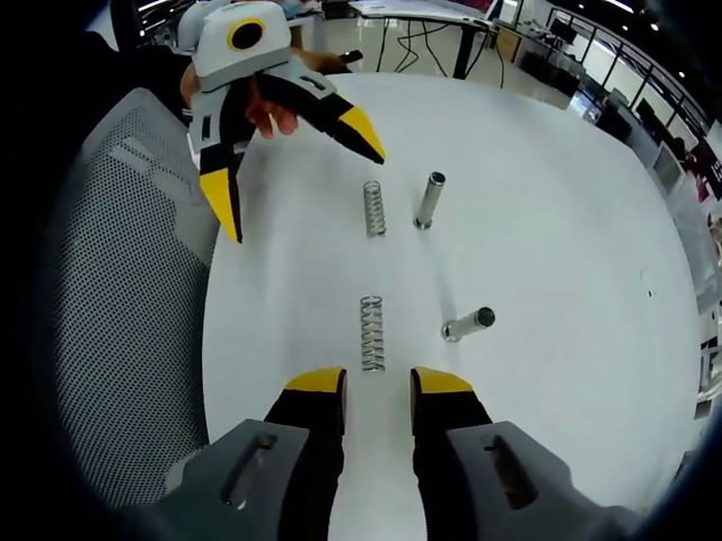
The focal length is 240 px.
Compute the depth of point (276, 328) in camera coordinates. 166 millimeters
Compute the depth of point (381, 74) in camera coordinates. 345 millimeters
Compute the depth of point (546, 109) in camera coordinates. 342 millimeters
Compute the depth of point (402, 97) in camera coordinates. 303 millimeters
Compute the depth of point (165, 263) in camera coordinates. 162 millimeters
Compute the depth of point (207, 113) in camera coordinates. 114 millimeters
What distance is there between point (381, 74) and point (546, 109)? 382 millimeters
